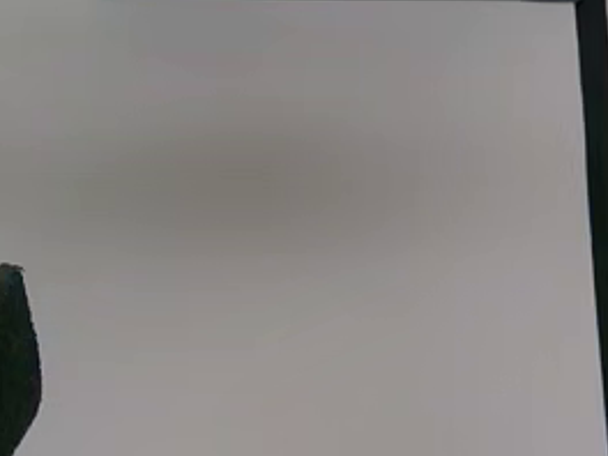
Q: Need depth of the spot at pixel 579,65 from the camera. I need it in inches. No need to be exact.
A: 20
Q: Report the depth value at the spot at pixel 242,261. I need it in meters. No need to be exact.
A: 0.48
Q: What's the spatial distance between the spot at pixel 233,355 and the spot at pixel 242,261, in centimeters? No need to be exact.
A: 5
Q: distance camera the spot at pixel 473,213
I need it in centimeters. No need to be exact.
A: 47
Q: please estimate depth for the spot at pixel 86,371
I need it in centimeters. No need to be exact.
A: 46
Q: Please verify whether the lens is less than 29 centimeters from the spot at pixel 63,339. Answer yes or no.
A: no
